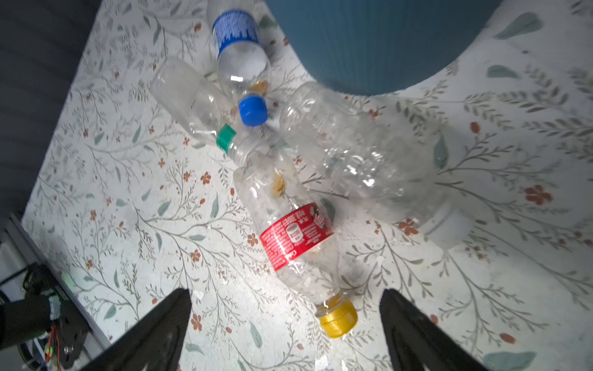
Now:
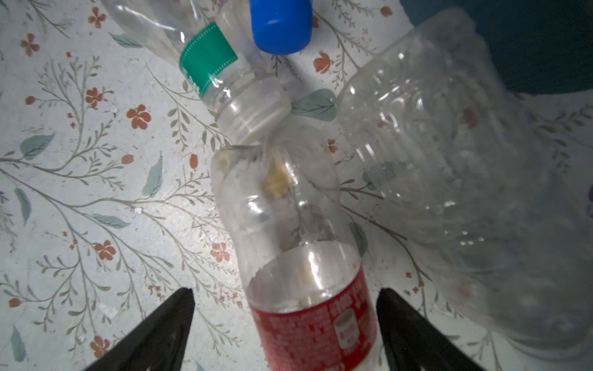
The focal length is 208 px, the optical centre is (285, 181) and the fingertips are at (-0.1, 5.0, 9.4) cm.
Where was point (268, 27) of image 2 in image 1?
[247, 116]
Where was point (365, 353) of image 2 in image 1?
[309, 247]
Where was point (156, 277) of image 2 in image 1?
[221, 265]
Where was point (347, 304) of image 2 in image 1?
[292, 220]
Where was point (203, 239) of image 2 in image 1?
[242, 234]
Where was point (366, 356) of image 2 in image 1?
[311, 248]
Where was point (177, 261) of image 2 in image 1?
[231, 252]
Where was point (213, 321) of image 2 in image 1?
[255, 288]
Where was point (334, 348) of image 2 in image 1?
[289, 242]
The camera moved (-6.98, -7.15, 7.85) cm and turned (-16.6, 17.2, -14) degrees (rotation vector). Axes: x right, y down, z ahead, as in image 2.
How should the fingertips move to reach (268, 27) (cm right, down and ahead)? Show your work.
Match in image 1: (247, 116)
Lens distortion: small
With the camera's turn undone = (247, 116) rotated by (16.6, -17.2, 14) degrees = (195, 10)
Shift in x = 195 − 268 = -73 px
Pixels from centre = 195 − 285 = -90 px
Depth = (focal length × move right − pixels from centre × move ahead) / shift = (208 × (-6.98) − (-90) × 7.85) / (-73) = (-1451.84 − (-706.5)) / (-73) = -745.34 / (-73) = 10.2 cm
Right of the camera ≈ -0.8 cm
Down from the camera ≈ -7.0 cm
From the fingertips = (right, down, depth) − fingertips = (-0.8, -7.0, 10.2) − (-0.1, 5.0, 9.4) = (-0.7, -12.0, 0.8) cm
Between the fingers? no
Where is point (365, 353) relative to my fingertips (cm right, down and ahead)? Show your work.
Match in image 1: (309, 247)
Lens distortion: small
With the camera's turn undone = (309, 247) rotated by (16.6, -17.2, 14) degrees = (237, 182)
Shift in y = 182 − 353 = -171 px
Pixels from centre = 182 − 181 = 1 px
Depth = (focal length × move down − pixels from centre × move ahead) / shift = (208 × (-7.15) − 1 × 7.85) / (-171) = (-1487.2 − 7.85) / (-171) = -1495.05 / (-171) = 8.7 cm
Right of the camera ≈ 3.4 cm
Down from the camera ≈ 6.7 cm
From the fingertips = (right, down, depth) − fingertips = (3.4, 6.7, 8.7) − (-0.1, 5.0, 9.4) = (3.5, 1.7, -0.7) cm
Between the fingers? maybe
